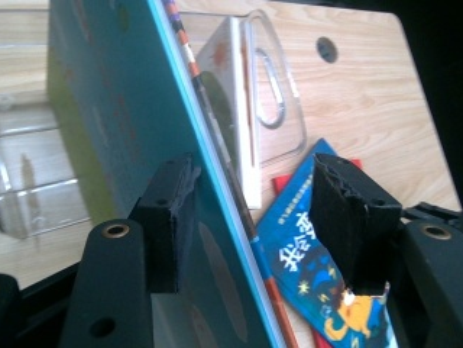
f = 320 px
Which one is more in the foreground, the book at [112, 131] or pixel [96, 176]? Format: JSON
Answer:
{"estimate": "book at [112, 131]"}
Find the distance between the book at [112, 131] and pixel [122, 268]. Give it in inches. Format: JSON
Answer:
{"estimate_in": 5}
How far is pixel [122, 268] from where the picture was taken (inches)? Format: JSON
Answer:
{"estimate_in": 2}
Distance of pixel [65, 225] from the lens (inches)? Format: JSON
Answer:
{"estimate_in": 12}
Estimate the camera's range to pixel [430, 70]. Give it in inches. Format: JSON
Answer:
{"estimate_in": 49}
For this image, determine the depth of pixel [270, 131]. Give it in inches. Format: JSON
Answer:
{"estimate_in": 12}
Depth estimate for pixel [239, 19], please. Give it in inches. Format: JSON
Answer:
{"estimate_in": 11}
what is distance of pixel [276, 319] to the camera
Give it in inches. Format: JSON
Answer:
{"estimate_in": 4}
